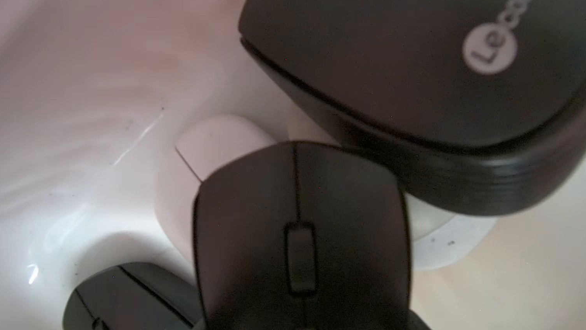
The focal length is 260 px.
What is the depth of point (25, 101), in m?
0.102
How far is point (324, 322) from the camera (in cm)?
6.9
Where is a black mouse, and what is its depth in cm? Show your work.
Location: (301, 230)
Endpoints: (198, 284), (410, 272)
Size in pixels = √((410 − 198)² + (284 − 272)²) = 212 px
Actual size ≈ 5.7 cm
Distance from the camera = focal length × actual size / size in pixels = 260 × 5.7 / 212 = 7.0 cm
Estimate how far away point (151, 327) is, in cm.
11.4
